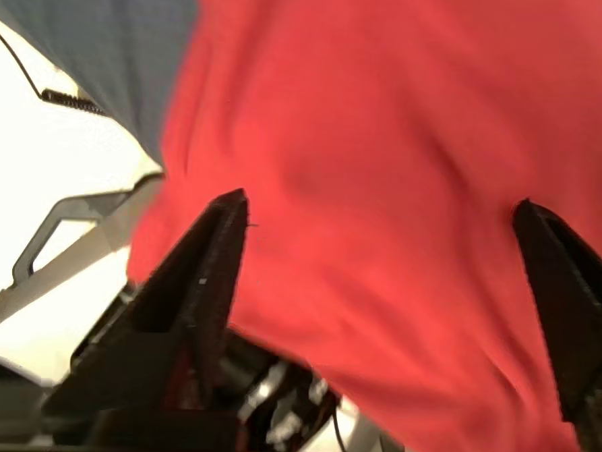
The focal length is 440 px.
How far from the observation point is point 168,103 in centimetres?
17.3

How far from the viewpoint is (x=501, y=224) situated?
0.477 ft

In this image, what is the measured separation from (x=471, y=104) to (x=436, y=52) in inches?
0.80

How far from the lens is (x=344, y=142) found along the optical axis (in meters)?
0.15

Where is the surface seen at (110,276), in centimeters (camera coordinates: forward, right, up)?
(57.1, -23.6, -6.3)

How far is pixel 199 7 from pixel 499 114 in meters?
0.11

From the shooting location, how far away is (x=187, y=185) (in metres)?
0.18

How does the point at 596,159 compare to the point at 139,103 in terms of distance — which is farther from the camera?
the point at 139,103

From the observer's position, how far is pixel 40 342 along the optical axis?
60.1 centimetres

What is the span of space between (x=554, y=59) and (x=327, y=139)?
7.8 cm

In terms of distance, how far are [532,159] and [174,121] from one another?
13.0 centimetres

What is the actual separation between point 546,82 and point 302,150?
0.277ft

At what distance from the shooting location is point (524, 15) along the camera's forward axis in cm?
12.8

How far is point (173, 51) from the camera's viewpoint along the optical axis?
0.17m

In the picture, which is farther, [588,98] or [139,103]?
[139,103]

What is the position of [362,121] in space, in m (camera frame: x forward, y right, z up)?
(0.150, 0.022, 0.037)

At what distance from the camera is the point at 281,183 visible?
16.2cm

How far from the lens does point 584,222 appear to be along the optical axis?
5.46 inches

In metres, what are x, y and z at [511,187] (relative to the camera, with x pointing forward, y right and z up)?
(0.141, 0.072, 0.013)

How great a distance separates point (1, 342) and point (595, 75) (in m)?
0.72
